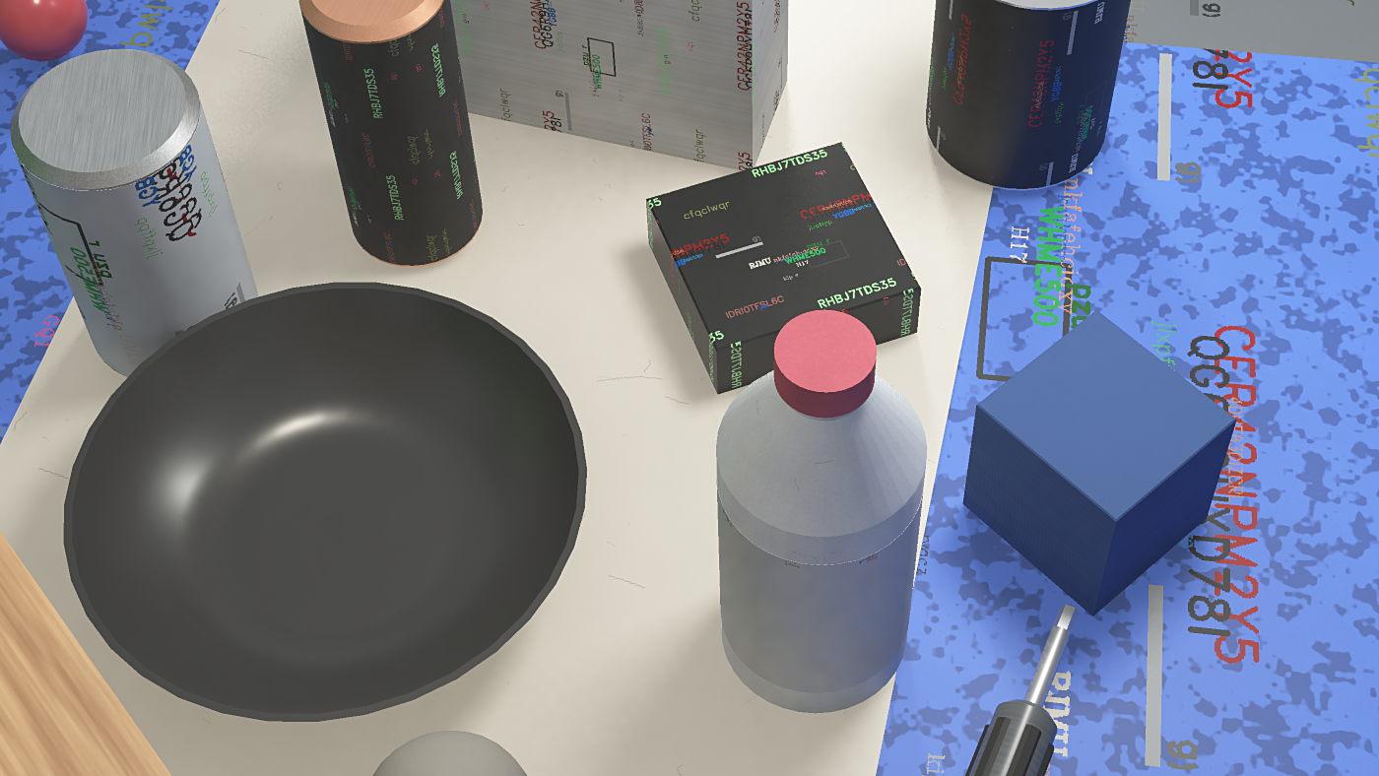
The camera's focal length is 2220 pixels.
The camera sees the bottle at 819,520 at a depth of 26 in.
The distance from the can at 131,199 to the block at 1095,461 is 13 in.
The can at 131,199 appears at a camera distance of 30 in.
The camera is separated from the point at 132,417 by 32 in.
